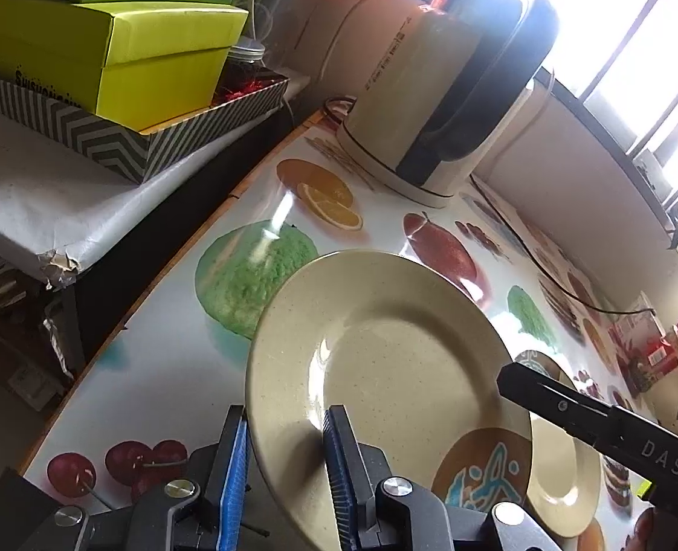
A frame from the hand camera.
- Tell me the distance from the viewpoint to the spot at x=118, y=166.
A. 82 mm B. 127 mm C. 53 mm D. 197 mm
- D
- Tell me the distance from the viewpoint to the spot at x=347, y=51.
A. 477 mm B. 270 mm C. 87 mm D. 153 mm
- A
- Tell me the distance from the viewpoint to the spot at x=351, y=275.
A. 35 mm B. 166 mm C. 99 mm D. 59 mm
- B
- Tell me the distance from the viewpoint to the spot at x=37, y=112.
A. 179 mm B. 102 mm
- A
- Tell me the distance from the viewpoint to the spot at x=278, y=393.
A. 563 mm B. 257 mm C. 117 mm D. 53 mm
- C
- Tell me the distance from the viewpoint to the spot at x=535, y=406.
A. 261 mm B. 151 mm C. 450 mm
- B
